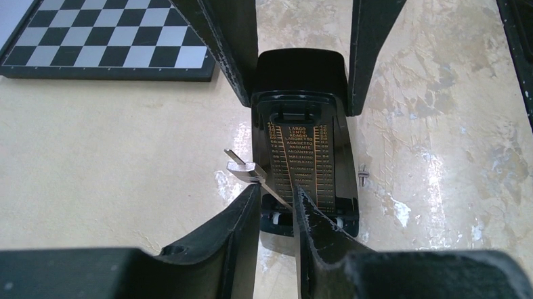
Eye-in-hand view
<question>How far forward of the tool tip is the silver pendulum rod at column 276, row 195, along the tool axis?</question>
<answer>0.9 inches</answer>
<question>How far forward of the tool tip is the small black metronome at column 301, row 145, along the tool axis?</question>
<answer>0.6 inches</answer>
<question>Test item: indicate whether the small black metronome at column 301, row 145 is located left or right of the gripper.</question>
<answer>right</answer>
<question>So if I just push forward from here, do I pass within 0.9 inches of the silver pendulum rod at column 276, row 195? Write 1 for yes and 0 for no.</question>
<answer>0</answer>
